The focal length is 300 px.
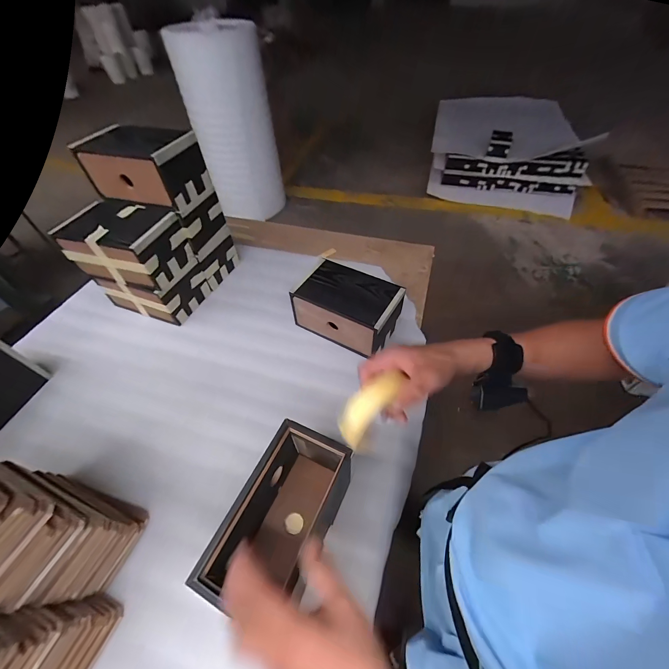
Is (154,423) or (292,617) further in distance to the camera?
(154,423)

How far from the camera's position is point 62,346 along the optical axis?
688 mm

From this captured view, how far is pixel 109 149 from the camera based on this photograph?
2.008 ft

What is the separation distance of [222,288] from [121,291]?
0.747 ft

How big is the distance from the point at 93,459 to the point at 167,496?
0.155 metres

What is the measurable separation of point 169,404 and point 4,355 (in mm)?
315

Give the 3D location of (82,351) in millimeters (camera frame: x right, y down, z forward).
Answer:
(-572, 39, 691)

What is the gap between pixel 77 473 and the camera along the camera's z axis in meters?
0.518

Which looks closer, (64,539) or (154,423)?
(64,539)

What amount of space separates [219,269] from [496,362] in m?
0.702

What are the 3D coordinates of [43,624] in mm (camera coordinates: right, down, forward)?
(-313, 312, 327)

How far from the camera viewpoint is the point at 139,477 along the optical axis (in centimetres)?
52.2

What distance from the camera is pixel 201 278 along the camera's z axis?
78.4 centimetres

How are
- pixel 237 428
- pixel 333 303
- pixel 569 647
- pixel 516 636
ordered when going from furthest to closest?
pixel 333 303 → pixel 237 428 → pixel 516 636 → pixel 569 647

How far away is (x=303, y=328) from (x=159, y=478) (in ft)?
1.298

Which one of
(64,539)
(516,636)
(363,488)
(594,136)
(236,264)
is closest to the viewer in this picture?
(516,636)

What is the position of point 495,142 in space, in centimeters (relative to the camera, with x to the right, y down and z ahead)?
(97.5, -116.1, 184.0)

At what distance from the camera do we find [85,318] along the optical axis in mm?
761

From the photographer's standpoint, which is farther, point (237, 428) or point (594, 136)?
point (594, 136)

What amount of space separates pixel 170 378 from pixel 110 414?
12.2 cm

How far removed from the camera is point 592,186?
2081mm

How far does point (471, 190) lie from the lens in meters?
2.079

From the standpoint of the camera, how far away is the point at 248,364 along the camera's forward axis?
66.1cm
